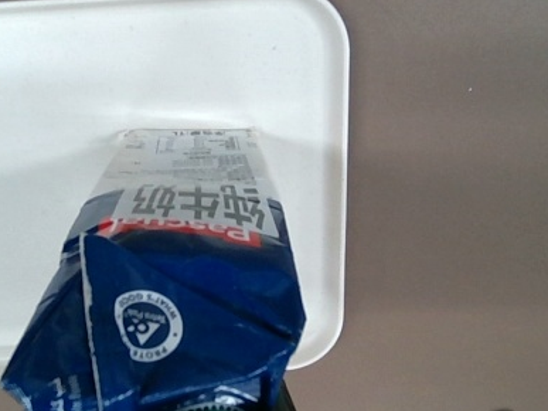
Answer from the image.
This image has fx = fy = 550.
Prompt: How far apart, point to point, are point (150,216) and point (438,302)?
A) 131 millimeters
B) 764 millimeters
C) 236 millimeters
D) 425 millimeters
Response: C

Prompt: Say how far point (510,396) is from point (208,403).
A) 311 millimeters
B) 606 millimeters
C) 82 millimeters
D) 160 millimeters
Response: A

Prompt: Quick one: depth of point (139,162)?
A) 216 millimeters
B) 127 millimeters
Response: A

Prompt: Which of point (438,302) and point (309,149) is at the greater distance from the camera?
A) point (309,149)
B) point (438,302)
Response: B

